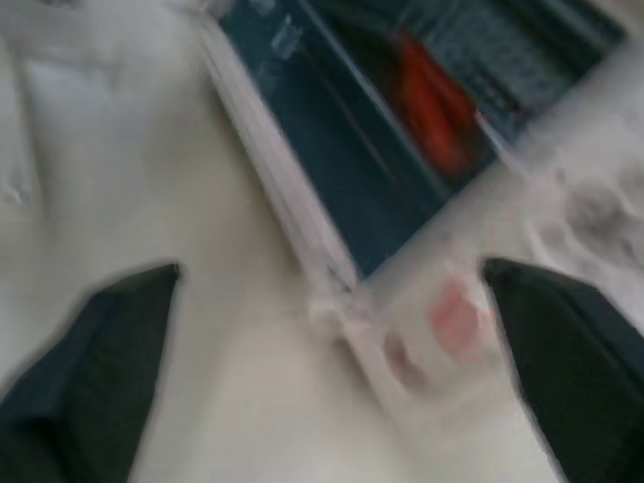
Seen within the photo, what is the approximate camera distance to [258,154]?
0.871 ft

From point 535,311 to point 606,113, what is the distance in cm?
9.0

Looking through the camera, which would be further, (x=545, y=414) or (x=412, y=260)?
(x=412, y=260)

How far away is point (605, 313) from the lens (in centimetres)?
7.0

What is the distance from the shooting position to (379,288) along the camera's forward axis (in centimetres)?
20.7

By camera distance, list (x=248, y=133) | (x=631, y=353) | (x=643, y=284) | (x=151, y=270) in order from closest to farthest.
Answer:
(x=631, y=353) < (x=151, y=270) < (x=643, y=284) < (x=248, y=133)

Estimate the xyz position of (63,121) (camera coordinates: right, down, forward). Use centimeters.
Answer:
(-14.6, -6.8, 24.1)

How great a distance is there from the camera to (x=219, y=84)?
0.948 ft

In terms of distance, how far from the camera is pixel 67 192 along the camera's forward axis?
0.210 metres

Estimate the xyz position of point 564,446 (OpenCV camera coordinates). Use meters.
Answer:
(0.040, 0.034, 0.073)

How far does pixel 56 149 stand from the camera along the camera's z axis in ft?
0.734

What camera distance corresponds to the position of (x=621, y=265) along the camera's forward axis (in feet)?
0.451

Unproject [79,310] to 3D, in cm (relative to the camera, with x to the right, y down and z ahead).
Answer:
(-4.0, 1.1, 7.1)

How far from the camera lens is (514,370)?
0.300 ft

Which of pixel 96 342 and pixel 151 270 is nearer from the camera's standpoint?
pixel 96 342

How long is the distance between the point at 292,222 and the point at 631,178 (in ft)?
0.527

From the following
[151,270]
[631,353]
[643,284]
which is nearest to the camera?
[631,353]

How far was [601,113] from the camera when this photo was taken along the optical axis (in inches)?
5.41

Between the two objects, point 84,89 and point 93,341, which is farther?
point 84,89

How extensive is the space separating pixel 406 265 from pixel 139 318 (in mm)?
140

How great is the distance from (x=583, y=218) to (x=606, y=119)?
3.1 centimetres

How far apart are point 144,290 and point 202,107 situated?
0.857ft

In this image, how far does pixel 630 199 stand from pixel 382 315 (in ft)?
0.354
